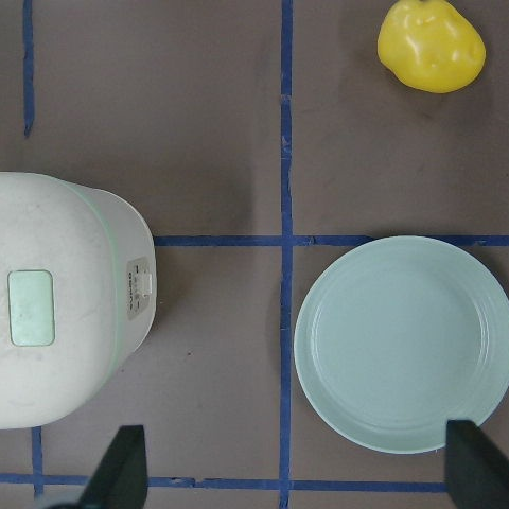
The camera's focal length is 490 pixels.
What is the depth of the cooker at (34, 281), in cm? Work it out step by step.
Actual size ≈ 15.7 cm
Edges: (34, 174), (34, 425)
Apparent size = 425 − 174 = 251 px
Depth = focal length × actual size / apparent size = 490 × 15.7 / 251 = 30.6 cm
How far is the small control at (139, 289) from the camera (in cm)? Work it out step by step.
Actual size ≈ 4.2 cm
Edges: (138, 258), (140, 312)
Apparent size = √((140 − 138)² + (312 − 258)²) = 54 px
Depth = focal length × actual size / apparent size = 490 × 4.2 / 54 = 38.1 cm
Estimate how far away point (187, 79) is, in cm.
45.8
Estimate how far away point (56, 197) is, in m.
0.296
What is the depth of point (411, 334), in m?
0.461
